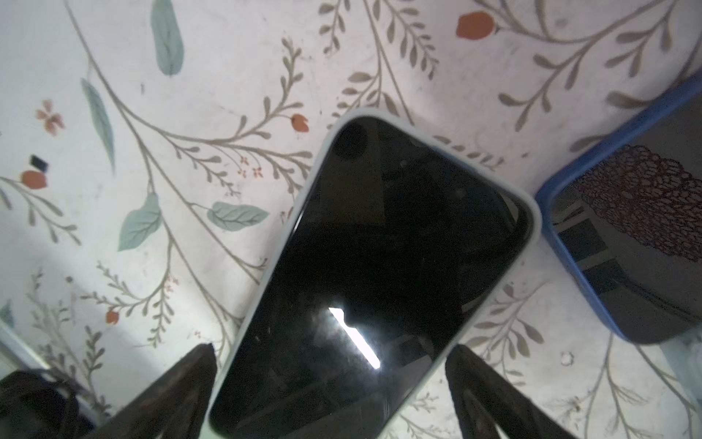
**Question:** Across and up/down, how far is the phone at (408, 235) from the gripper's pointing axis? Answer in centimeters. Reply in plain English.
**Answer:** The sideways and vertical offset from the gripper's axis to the phone at (408, 235) is 2.8 centimeters right and 4.5 centimeters up.

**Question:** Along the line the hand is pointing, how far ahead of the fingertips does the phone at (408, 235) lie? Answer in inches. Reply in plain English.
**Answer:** The gripper's remaining advance to be level with the phone at (408, 235) is 0.4 inches.

